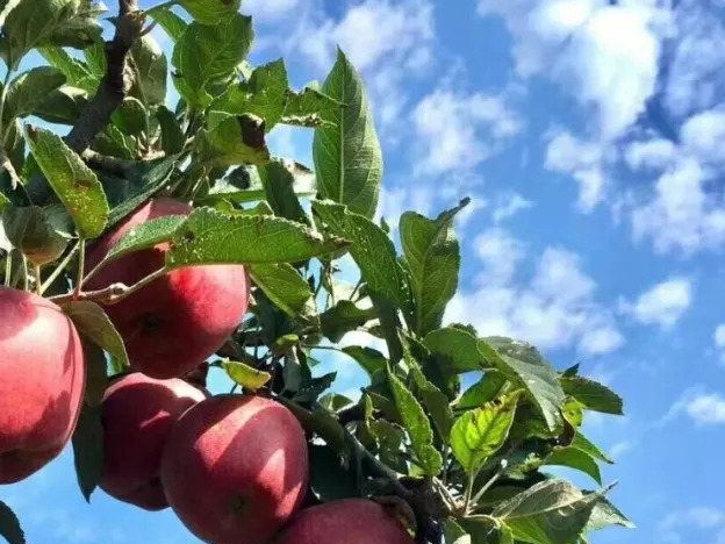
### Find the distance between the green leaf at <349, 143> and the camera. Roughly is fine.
28 in

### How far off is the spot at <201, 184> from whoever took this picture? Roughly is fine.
27 in

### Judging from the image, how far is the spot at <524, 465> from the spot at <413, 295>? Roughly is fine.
4 in

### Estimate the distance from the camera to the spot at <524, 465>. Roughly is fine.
28 in

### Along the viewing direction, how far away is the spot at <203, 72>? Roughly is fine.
26 in

